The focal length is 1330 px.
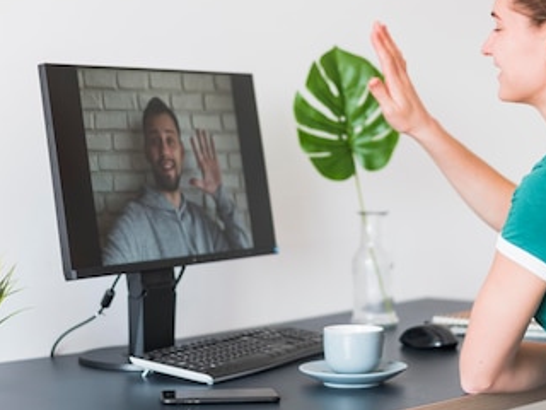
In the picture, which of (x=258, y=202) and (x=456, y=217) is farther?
(x=456, y=217)

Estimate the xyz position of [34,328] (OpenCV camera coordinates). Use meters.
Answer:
(-0.41, 0.21, 2.34)

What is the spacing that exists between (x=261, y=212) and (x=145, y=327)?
357 mm

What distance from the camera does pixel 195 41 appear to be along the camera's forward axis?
8.60 feet

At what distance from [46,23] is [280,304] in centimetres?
84

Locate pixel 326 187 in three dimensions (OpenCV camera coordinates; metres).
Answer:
(0.12, -0.04, 2.94)

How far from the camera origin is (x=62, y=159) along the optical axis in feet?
6.58

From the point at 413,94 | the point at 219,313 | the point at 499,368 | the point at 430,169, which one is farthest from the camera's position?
the point at 430,169

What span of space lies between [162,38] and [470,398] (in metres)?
1.03

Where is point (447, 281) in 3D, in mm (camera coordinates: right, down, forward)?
(436, 190, 3302)

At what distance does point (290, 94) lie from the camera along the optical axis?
9.26 ft

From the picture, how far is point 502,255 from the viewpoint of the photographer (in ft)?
5.74

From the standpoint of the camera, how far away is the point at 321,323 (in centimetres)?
269

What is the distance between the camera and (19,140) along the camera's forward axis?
2318mm

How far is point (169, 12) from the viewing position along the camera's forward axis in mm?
2568

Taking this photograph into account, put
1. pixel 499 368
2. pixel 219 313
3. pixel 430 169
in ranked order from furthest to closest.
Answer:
pixel 430 169
pixel 219 313
pixel 499 368

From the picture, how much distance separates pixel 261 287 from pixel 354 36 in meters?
0.63

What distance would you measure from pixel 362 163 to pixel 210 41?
1.27ft

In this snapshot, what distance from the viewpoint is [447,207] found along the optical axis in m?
3.26

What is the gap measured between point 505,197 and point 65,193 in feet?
2.41

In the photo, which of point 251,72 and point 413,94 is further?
point 251,72

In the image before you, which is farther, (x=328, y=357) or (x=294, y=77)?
(x=294, y=77)

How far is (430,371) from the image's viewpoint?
206 cm
